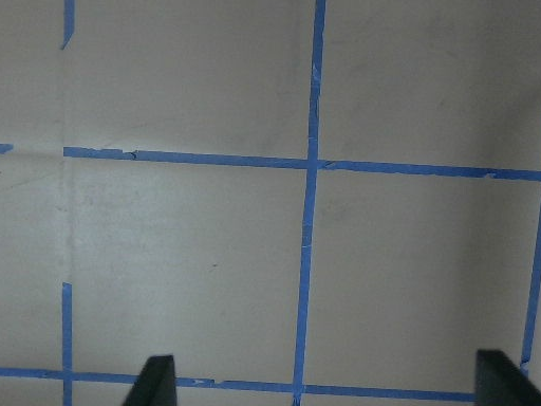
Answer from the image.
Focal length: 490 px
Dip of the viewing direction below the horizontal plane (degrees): 80 degrees
